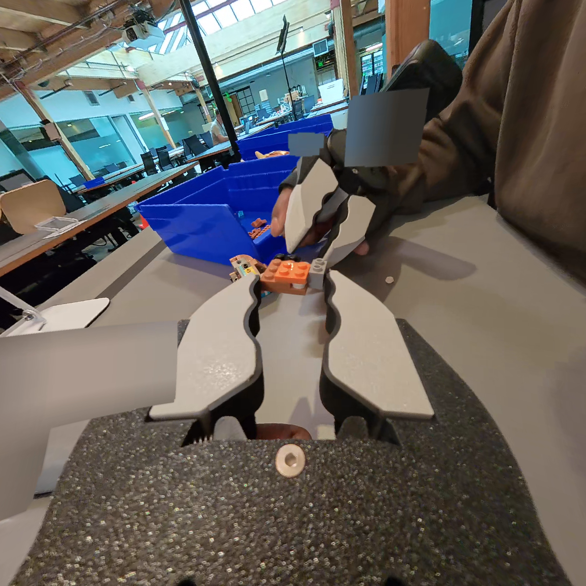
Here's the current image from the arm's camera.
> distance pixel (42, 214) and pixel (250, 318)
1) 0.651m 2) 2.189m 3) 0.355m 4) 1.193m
2
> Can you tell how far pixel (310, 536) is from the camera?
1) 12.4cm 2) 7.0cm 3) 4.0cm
3
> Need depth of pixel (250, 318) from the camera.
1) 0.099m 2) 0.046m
1
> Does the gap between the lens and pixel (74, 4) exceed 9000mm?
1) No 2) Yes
1
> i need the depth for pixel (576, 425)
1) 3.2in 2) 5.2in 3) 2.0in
2
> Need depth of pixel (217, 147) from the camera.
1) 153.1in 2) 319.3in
1
